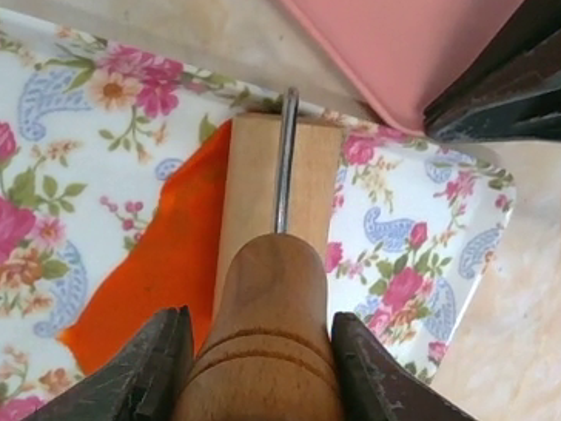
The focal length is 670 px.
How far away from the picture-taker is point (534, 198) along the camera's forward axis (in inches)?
14.82

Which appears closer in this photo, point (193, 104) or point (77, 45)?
point (77, 45)

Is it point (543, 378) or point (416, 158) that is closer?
point (416, 158)

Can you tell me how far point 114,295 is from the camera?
0.256 metres

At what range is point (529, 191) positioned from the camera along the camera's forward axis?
0.372 metres

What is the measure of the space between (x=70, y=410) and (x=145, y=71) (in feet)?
0.524

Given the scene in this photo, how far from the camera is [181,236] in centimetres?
26.0

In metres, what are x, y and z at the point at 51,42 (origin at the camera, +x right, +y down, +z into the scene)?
(-0.072, -0.053, 0.212)

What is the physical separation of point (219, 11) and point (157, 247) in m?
0.090

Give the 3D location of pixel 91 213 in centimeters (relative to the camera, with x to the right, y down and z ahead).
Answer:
(-6.8, 0.1, 24.0)

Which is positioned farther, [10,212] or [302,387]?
[10,212]

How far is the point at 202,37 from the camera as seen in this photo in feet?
0.786

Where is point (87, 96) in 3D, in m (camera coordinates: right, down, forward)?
(-0.065, -0.038, 0.224)

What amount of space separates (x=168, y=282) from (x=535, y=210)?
225 millimetres

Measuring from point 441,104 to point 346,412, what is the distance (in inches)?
7.90

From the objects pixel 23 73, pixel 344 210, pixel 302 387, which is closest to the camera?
pixel 302 387

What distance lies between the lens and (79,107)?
0.224 m

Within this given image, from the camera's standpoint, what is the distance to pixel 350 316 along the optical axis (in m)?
0.137

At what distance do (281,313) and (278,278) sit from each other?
0.055 ft

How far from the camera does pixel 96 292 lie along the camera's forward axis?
252 mm

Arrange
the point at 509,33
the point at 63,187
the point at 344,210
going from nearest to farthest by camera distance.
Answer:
the point at 63,187 < the point at 509,33 < the point at 344,210

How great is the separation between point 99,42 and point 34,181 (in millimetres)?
52

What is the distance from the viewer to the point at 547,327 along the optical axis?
0.442 metres
